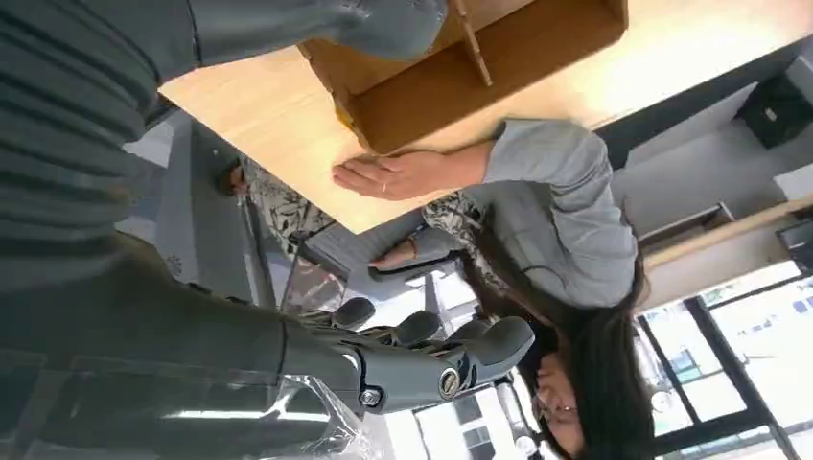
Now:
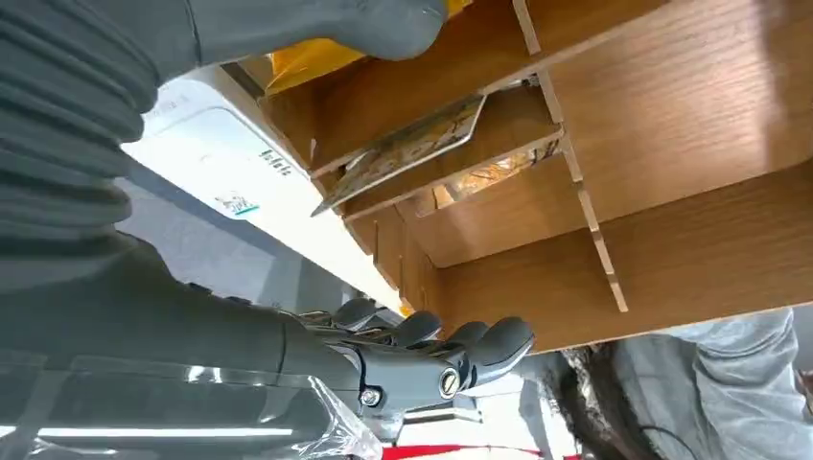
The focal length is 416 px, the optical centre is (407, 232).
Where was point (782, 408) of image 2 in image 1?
[607, 219]
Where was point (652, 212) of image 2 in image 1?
[498, 23]
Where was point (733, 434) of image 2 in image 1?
[580, 248]
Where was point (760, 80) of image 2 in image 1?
out of view
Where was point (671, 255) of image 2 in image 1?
[513, 46]
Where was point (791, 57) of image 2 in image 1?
out of view
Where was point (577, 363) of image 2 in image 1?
[468, 245]
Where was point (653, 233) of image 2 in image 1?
[500, 36]
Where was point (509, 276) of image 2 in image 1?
[409, 89]
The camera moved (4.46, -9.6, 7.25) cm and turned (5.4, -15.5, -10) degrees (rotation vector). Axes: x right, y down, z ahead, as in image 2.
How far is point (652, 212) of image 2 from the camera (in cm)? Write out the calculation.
Same point in image 1: (498, 23)
Lens distortion: small
Without the rotation = (498, 23) rotated by (-5.4, 15.5, 10) degrees = (655, 80)
Parallax in y = 80 − 212 = -132 px
Pixels from centre = 80 − 232 = -152 px
Depth = (focal length × move down − pixels from centre × move ahead) / parallax = (416 × (-9.6) − (-152) × 7.25) / (-132) = (-3993.6 − (-1102)) / (-132) = -2891.6 / (-132) = 21.9 cm
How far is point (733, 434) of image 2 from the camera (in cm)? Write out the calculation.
Same point in image 1: (580, 248)
Lens distortion: small
Without the rotation = (580, 248) rotated by (-5.4, 15.5, 10) degrees = (725, 340)
Parallax in y = 340 − 434 = -94 px
Pixels from centre = 340 − 232 = 108 px
Depth = (focal length × move down − pixels from centre × move ahead) / parallax = (416 × (-9.6) − 108 × 7.25) / (-94) = (-3993.6 − 783) / (-94) = -4776.6 / (-94) = 50.8 cm
